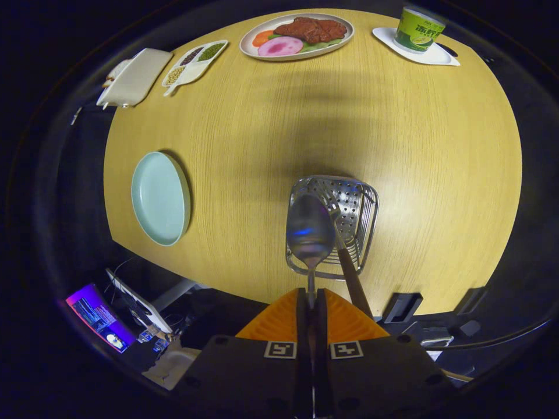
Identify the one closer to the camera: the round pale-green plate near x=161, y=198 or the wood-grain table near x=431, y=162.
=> wood-grain table
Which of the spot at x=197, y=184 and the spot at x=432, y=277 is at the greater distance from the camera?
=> spot at x=197, y=184
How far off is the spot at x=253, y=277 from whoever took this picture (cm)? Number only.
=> 32.7
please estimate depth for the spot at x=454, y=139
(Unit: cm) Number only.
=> 16.3
